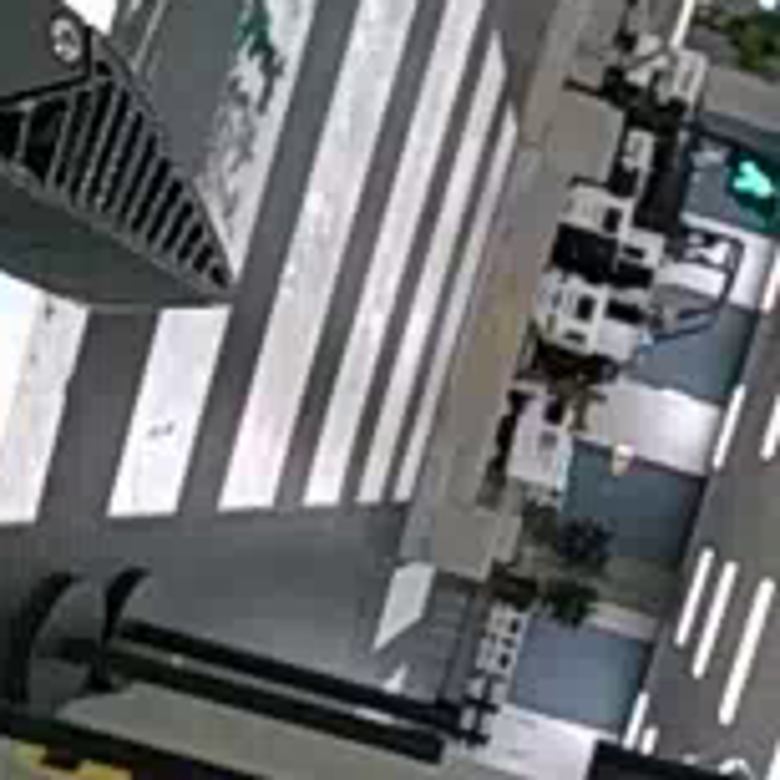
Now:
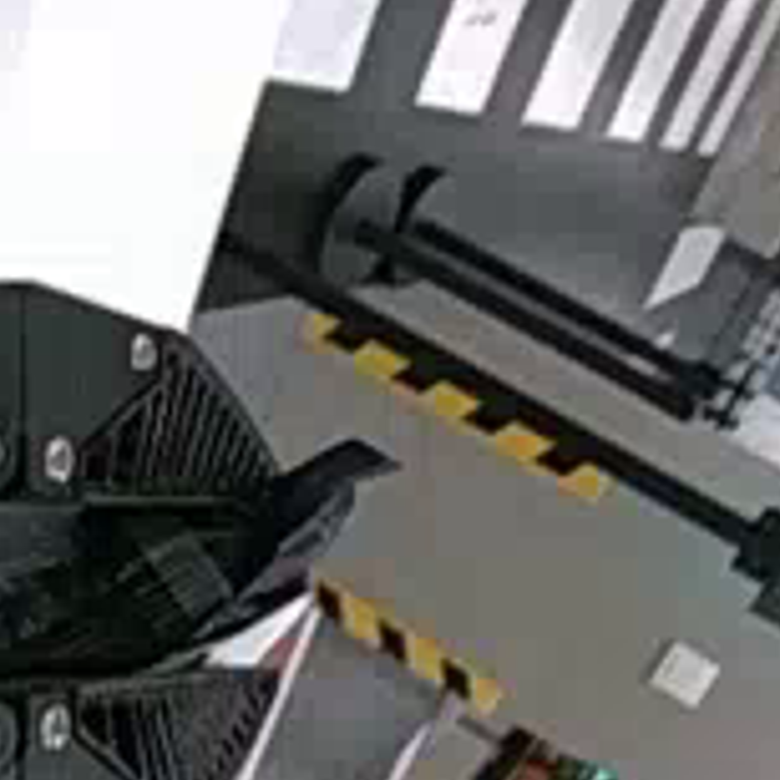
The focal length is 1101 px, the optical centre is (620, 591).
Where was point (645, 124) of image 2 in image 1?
[338, 486]
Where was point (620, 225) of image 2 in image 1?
[331, 582]
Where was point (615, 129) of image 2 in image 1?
[310, 496]
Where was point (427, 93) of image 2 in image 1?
[119, 504]
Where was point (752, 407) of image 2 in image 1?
[499, 719]
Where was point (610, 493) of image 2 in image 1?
out of view
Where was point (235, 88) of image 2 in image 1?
out of view
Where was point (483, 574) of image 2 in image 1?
out of view
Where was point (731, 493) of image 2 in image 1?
out of view
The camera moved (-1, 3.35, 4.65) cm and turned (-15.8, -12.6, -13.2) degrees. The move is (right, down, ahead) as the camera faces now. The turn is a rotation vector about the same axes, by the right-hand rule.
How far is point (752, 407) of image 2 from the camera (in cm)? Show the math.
In image 1: (499, 719)
Lens distortion: small
With the camera's turn undone = (499, 719) rotated by (15.8, 12.6, 13.2) degrees = (751, 412)
Parallax in y = 412 - 407 = 5 px, too small to triangulate
Depth by eye ≈ 967.2 cm
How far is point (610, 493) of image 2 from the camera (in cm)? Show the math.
In image 1: out of view, so can't triangulate
Depth by eye ≈ 236.1 cm
